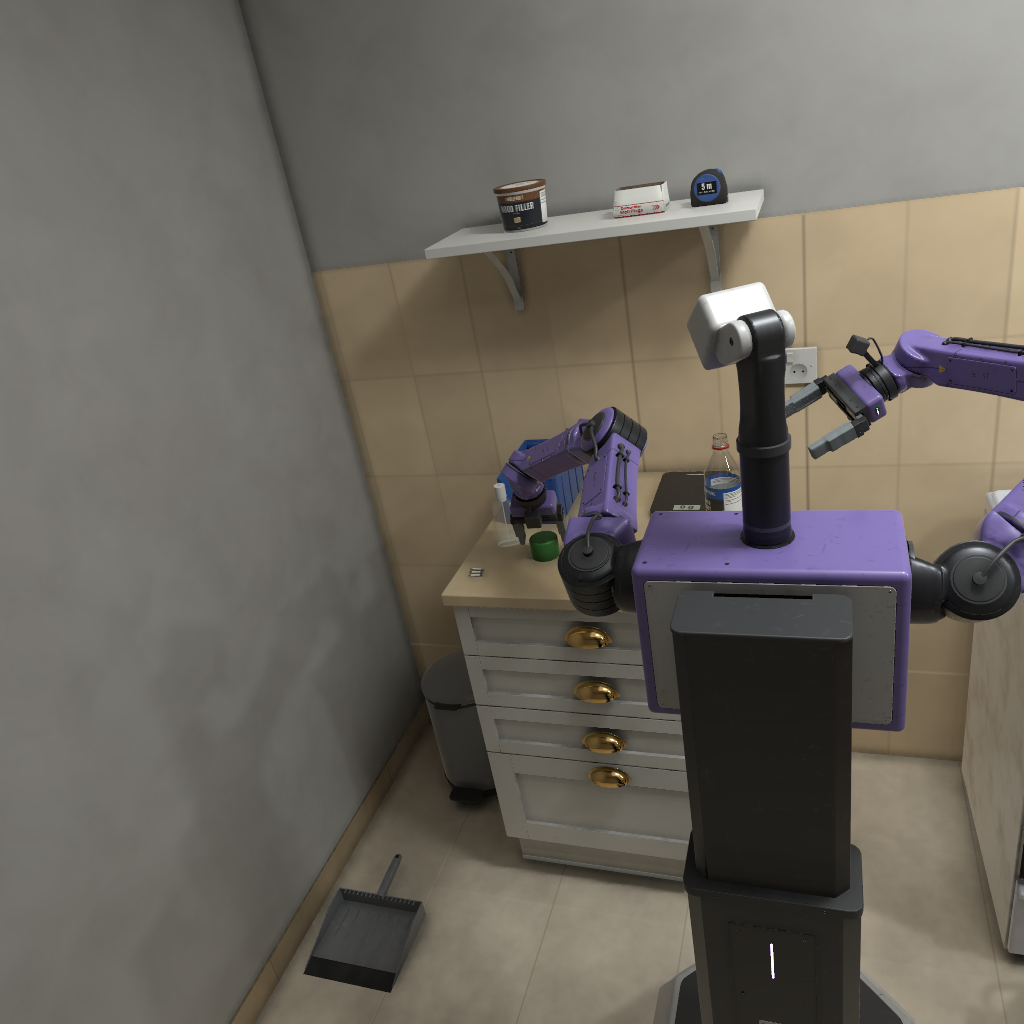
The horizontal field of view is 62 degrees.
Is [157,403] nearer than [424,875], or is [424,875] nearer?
[157,403]

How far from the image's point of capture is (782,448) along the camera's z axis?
40.63 inches

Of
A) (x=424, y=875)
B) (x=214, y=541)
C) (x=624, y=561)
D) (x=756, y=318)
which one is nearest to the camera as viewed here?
(x=756, y=318)

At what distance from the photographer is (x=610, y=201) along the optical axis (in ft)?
6.320

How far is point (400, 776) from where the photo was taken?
8.714ft

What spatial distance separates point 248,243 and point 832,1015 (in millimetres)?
1894

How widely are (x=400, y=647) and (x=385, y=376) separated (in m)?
0.887

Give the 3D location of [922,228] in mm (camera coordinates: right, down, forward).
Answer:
(848, -586, 1758)

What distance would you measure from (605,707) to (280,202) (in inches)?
57.26

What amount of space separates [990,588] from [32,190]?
1599mm

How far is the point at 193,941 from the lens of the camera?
1817 millimetres

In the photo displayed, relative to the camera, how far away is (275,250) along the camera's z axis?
6.884 feet

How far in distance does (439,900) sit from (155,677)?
3.271 feet

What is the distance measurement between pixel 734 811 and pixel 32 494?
1235mm

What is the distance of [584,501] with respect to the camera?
134.2 centimetres

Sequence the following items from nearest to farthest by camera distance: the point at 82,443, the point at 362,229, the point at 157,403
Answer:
the point at 82,443
the point at 157,403
the point at 362,229

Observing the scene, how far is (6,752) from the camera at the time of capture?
1.406m

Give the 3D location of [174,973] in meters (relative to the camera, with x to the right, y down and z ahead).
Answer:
(-0.700, 0.957, 1.764)

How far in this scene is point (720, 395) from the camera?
2.057 m

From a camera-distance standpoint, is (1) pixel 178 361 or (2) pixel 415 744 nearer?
(1) pixel 178 361

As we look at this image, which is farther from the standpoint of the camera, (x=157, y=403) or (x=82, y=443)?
(x=157, y=403)

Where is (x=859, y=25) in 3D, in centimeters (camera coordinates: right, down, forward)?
(66.7, -93.4, 163.2)

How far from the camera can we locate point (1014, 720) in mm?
1691
